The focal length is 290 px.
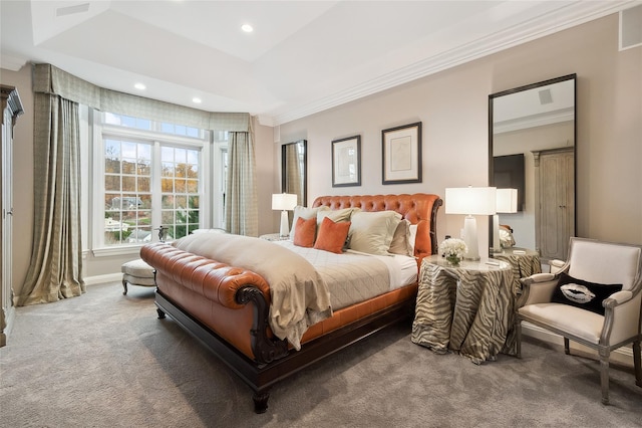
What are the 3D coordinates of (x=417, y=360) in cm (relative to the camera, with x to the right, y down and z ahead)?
(76, 115, 230)

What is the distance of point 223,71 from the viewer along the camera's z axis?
14.0ft

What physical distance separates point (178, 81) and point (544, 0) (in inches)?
167

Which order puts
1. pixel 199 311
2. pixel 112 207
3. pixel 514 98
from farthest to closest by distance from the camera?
pixel 112 207
pixel 514 98
pixel 199 311

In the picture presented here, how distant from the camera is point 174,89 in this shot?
4.38 metres

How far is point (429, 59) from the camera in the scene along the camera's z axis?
325 centimetres

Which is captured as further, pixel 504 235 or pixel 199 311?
pixel 504 235

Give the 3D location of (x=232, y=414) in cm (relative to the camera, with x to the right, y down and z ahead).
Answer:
(-51, 115, 167)

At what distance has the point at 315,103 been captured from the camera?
4652 mm

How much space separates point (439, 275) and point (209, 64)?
399cm

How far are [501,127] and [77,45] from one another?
4.68 meters

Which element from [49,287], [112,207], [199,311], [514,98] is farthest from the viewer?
[112,207]

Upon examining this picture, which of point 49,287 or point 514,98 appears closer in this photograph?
point 514,98

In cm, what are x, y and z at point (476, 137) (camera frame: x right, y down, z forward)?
(161, -79, 301)

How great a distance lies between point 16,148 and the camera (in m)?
3.53

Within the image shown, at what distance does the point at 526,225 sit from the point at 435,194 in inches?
36.3

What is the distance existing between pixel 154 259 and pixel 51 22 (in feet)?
8.94

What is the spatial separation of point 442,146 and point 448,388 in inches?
94.6

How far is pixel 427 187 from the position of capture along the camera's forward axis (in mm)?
3432

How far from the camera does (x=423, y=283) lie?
8.67 feet

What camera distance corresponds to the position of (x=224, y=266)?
1.94 meters

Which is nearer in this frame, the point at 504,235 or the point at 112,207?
the point at 504,235

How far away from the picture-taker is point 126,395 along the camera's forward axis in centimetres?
185
